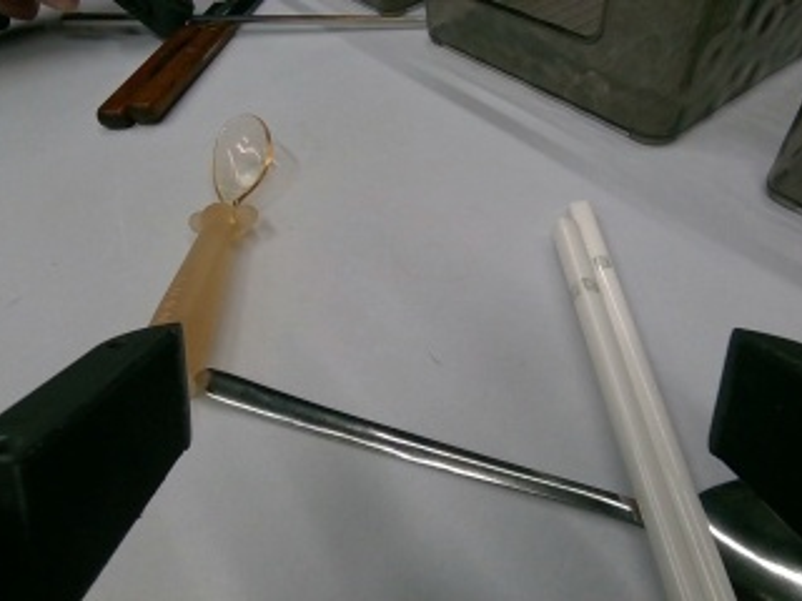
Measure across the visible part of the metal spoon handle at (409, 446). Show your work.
Real span ≈ 12.4 cm
Opposite edges: (203, 382), (639, 517)
Apparent span = √((639 − 203)² + (517 − 382)²) = 456 px
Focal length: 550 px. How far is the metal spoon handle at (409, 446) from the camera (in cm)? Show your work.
Distance from the camera = focal length × real span / apparent span = 550 × 12.4 / 456 = 15.0 cm
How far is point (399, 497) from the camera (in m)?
0.137
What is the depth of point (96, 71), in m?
0.330
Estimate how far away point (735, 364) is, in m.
0.087
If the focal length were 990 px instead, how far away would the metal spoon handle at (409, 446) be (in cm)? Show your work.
Distance from the camera = focal length × real span / apparent span = 990 × 12.4 / 456 = 26.9 cm
